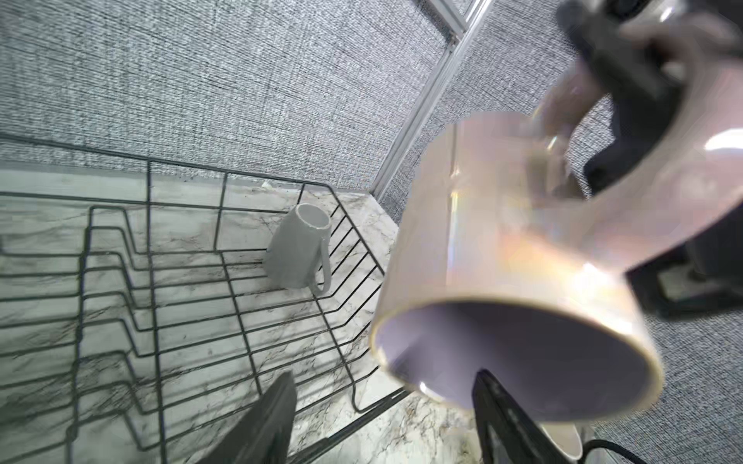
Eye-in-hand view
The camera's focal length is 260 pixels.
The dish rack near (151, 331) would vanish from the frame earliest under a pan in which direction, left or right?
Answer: Right.
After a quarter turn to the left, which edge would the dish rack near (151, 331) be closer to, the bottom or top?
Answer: Bottom.
